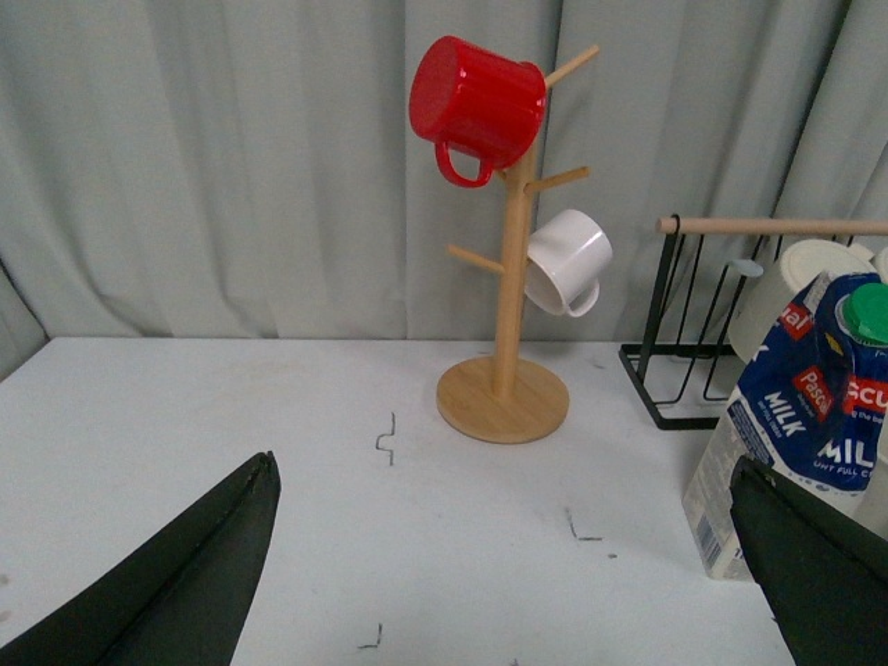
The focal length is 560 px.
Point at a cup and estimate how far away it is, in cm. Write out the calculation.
Pixel: (476, 100)
Endpoints: (449, 180), (494, 53)
Size in pixels = sqrt((494 - 449)^2 + (180 - 53)^2) = 135 px
Real size: about 8.1 cm
Distance = focal length * real size / size in pixels = 560 * 8.1 / 135 = 33.6 cm
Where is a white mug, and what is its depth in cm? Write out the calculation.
Pixel: (569, 250)
Endpoints: (548, 312), (582, 214)
Size in pixels = sqrt((582 - 548)^2 + (312 - 214)^2) = 104 px
Real size: about 8.9 cm
Distance = focal length * real size / size in pixels = 560 * 8.9 / 104 = 47.9 cm
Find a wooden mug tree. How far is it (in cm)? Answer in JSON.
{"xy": [504, 398], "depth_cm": 50.9}
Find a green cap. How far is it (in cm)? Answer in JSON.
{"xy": [865, 311], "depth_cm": 26.9}
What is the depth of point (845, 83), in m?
0.452
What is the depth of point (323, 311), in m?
0.584
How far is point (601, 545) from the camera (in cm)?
38.8
